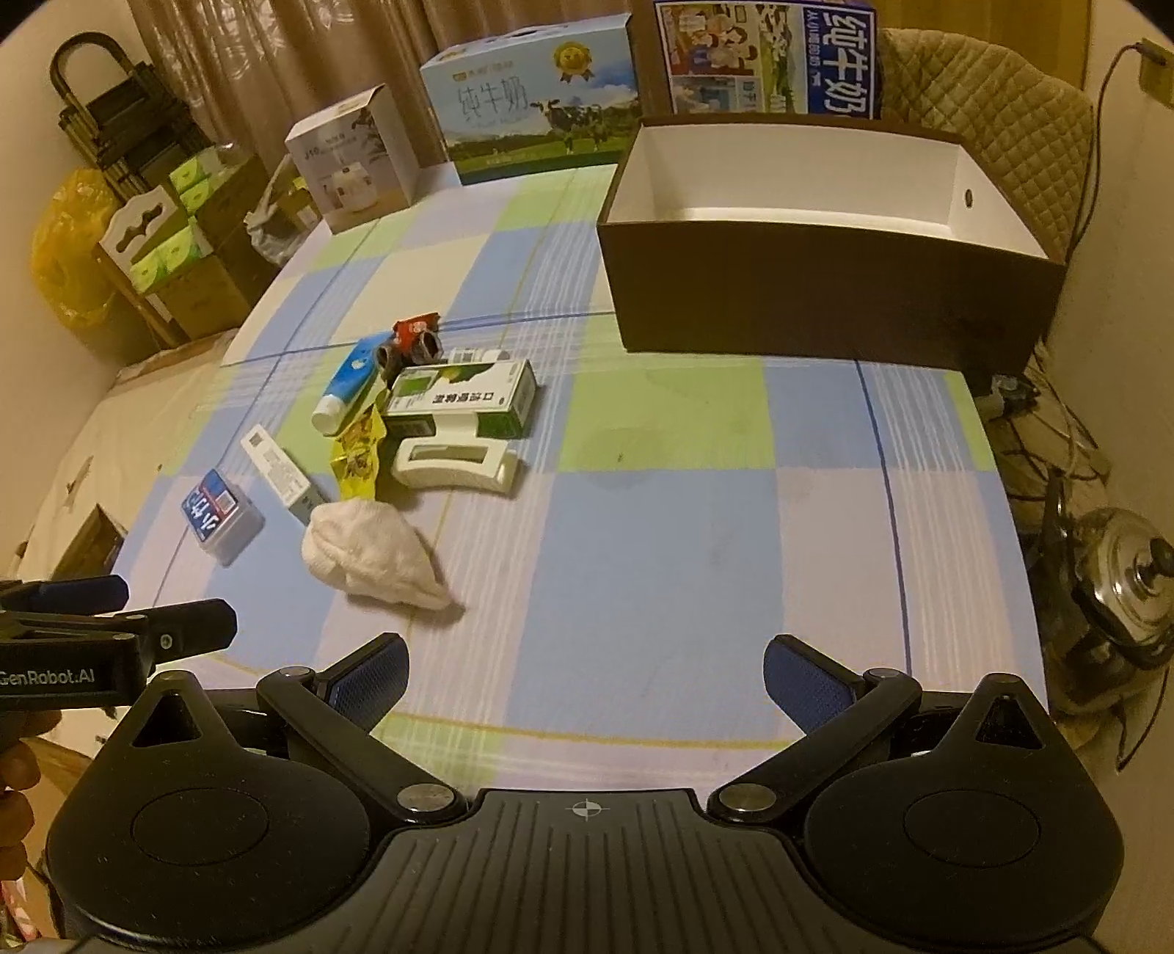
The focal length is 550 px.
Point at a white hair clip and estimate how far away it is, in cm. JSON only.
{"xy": [456, 466], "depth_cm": 36.1}
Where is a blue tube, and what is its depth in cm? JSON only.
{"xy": [344, 388], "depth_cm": 45.4}
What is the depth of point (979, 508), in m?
0.292
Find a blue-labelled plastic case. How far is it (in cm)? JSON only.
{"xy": [219, 517], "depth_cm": 38.3}
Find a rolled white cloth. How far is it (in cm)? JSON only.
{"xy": [370, 557], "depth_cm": 28.7}
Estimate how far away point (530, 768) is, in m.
0.272
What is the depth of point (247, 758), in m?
0.056
